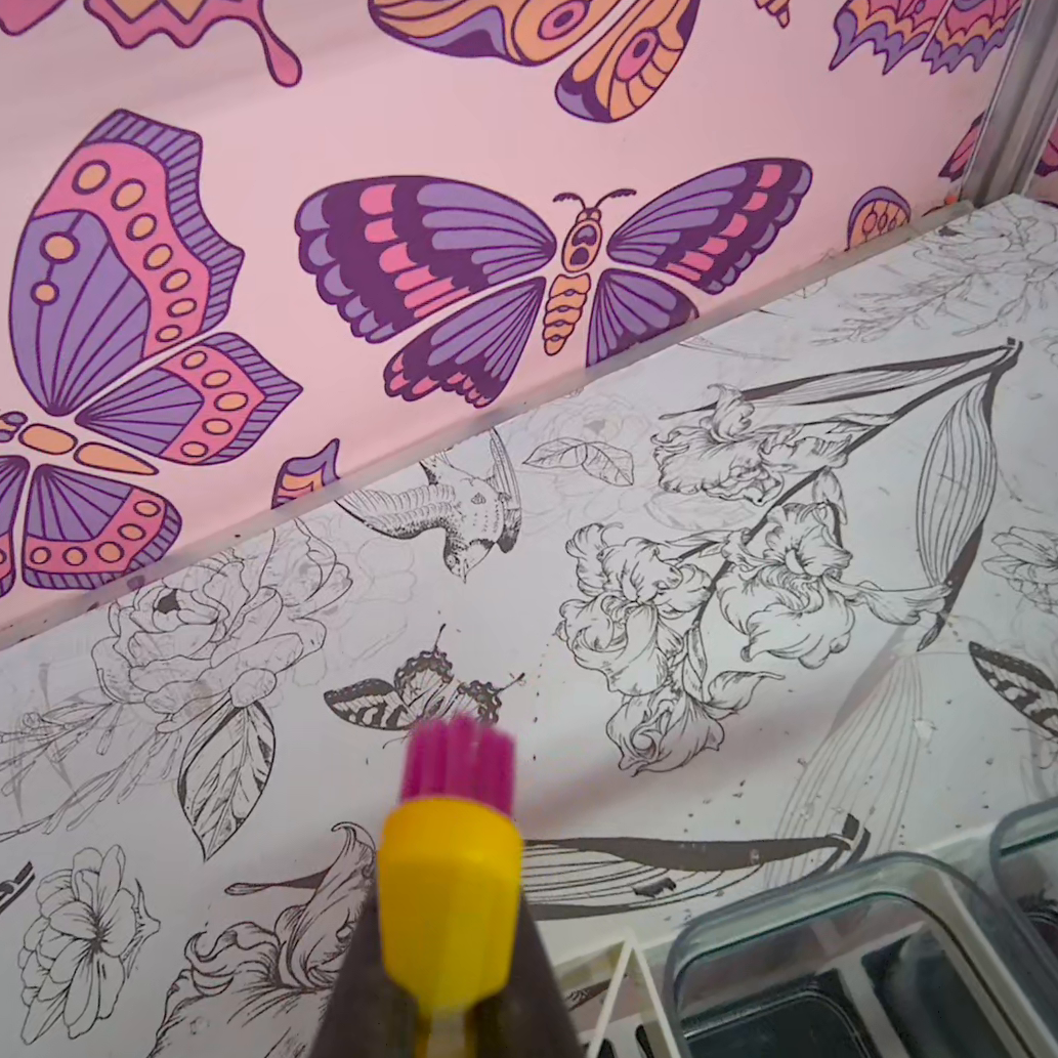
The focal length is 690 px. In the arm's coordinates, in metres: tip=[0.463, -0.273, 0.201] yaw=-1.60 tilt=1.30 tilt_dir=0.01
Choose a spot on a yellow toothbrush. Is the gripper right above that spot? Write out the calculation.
Yellow toothbrush: at (447, 890)
Spot straight below the gripper: (451, 893)
Error right in the image ≈ 0.003 m
Error up in the image ≈ -0.010 m
Image right, in the arm's axes = (cos(yaw), sin(yaw)) = (cos(-1.60), sin(-1.60)) = (-0.029, -1.000)
Image up, in the arm's axes = (-sin(yaw), cos(yaw)) = (1.000, -0.029)
Move = error right × image right + error up × image up = 0.003 × (-0.029, -1.000) + (-0.010) × (1.000, -0.029) = (-0.010, -0.003) m
Goal = tip + move = (0.463, -0.273) + (-0.010, -0.003) = (0.453, -0.276) m
Length of the move = √((-0.010)² + (-0.003)²) = 0.010 m
Lined up (within 0.02 m)? 0.010 < 0.02, so yes
